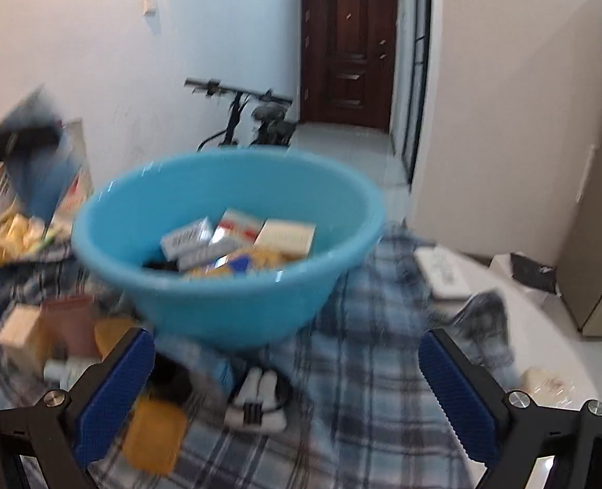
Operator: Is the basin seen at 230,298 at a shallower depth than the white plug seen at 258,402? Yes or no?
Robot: Yes
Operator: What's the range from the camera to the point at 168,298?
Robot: Maybe 17.5 cm.
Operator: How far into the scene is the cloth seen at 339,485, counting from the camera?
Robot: It's 17.0 cm away.
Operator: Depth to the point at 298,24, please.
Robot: It's roughly 311.8 cm from the lens.
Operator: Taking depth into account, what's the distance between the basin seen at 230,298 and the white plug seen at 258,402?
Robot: ~10.0 cm
